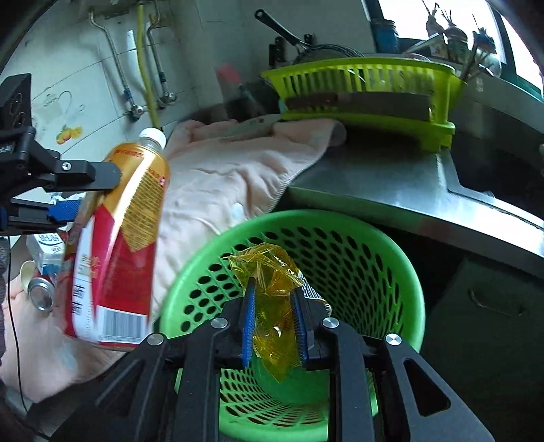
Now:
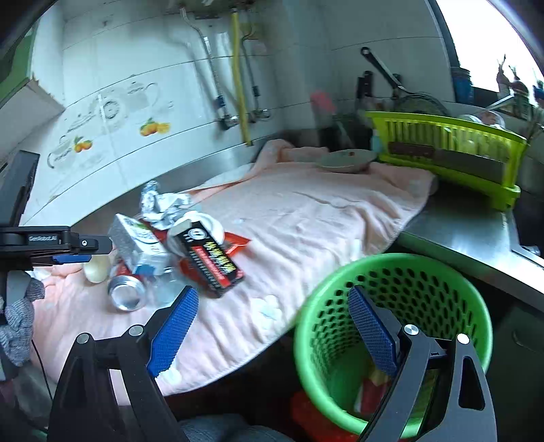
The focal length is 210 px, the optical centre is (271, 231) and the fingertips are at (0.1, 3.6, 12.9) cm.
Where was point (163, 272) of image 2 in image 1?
[64, 269]
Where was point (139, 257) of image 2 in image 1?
[42, 258]
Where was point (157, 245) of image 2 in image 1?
[59, 245]
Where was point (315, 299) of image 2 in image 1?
[183, 277]
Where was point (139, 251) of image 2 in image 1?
[42, 252]
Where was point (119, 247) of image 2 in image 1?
[32, 253]
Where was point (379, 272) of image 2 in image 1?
[263, 237]
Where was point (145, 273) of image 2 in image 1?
[51, 272]
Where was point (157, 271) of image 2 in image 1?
[60, 270]
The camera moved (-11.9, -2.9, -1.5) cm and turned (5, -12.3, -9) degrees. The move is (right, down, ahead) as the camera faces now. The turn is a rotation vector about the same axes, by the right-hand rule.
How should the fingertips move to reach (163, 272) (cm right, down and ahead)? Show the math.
Match in image 1: (64, 269)
Lens distortion: too large to triangulate
Estimated depth: about 27.1 cm
Right of the camera: about -15.7 cm
Down from the camera: about 5.9 cm
From the fingertips = (right, down, depth) - fingertips = (-15.7, 5.9, 27.1) - (0.1, 3.6, 12.9) = (-15.8, 2.3, 14.2) cm
Would the fingertips close on that exact spot? no
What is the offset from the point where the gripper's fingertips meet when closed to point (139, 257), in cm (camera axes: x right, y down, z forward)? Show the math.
Match in image 1: (42, 258)
Lens distortion: too large to triangulate
Estimated depth: about 24.3 cm
Right of the camera: about -18.1 cm
Down from the camera: about 3.5 cm
From the fingertips = (right, down, depth) - fingertips = (-18.1, 3.5, 24.3) - (0.1, 3.6, 12.9) = (-18.2, -0.1, 11.4) cm
Would the fingertips close on that exact spot? no
